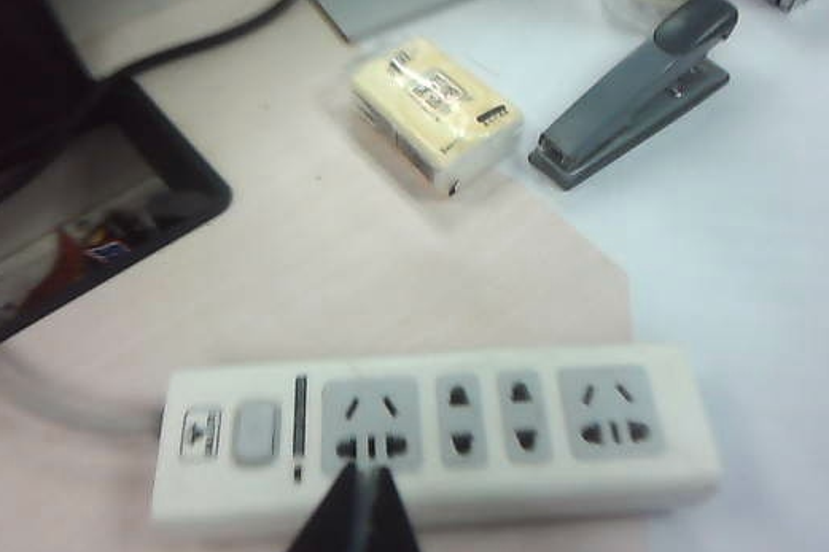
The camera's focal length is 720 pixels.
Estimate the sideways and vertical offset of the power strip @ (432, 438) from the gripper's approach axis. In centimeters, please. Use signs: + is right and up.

(0.6, -12.1)

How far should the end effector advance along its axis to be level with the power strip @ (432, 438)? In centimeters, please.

11.6

